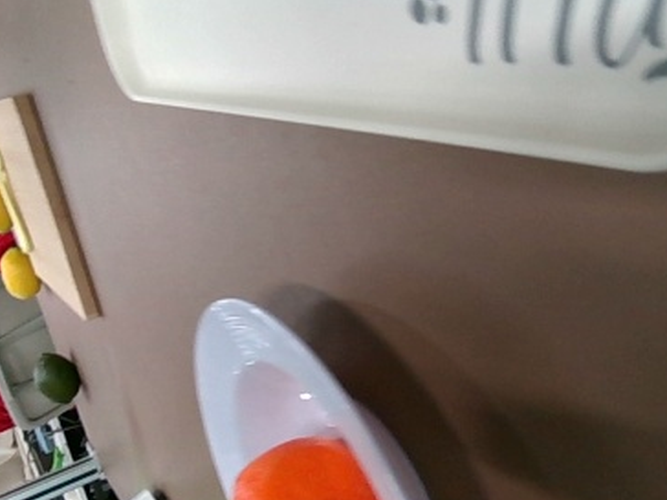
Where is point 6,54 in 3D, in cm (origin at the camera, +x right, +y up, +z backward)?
(-33.2, 19.9, -78.3)

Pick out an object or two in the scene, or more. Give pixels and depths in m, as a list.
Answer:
- plate [226,380]: 0.352 m

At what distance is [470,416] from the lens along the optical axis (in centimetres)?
23.2

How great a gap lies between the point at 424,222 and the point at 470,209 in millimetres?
24

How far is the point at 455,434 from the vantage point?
0.243 meters

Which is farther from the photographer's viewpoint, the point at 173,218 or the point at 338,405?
the point at 173,218

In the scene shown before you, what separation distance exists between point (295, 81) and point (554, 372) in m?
0.141

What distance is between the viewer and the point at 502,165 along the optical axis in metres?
0.187

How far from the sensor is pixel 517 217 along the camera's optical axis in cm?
18.7

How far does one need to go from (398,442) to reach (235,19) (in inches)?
7.08

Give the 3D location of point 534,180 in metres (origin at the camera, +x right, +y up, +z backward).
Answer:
(0.051, 0.018, -0.178)

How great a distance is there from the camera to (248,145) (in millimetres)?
325

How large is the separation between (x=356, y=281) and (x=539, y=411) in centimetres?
9.7

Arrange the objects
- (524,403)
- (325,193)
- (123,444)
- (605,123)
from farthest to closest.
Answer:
(123,444) > (325,193) > (524,403) > (605,123)

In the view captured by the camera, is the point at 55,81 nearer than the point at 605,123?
No

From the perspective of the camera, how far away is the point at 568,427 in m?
0.191

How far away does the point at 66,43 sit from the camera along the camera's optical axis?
0.552 meters

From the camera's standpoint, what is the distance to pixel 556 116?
0.527 ft
